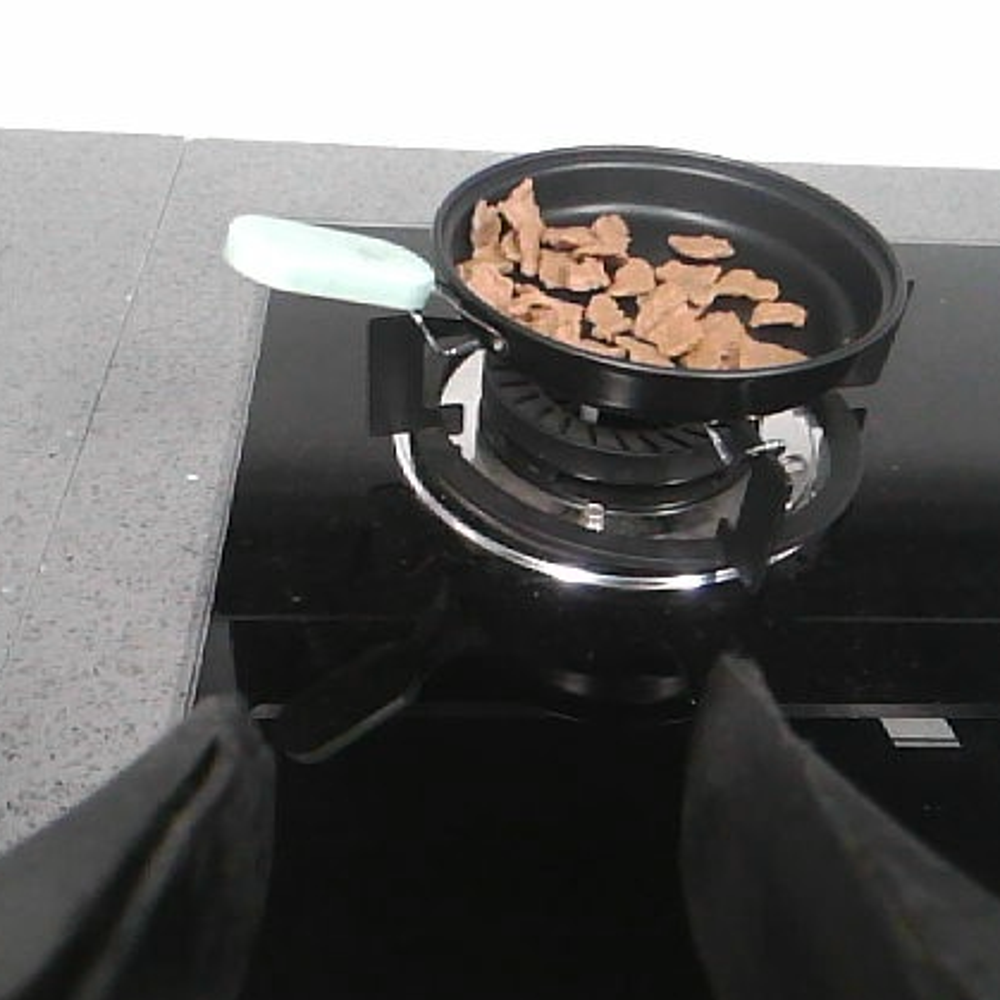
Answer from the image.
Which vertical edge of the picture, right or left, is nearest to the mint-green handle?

left

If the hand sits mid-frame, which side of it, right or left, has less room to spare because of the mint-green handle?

left

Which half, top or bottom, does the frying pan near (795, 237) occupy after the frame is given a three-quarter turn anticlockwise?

bottom

